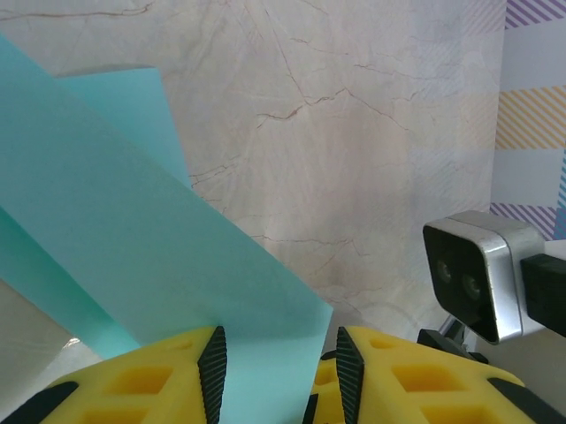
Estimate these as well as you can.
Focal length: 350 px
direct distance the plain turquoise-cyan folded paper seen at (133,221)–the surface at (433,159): 28 centimeters
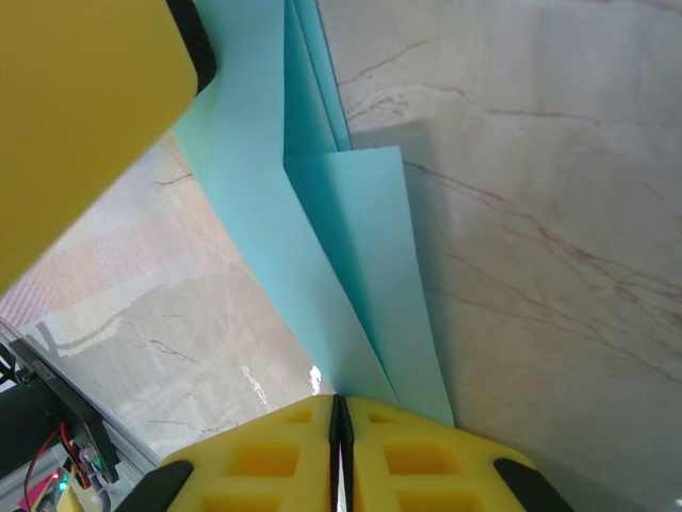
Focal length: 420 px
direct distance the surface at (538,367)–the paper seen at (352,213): 4 centimeters
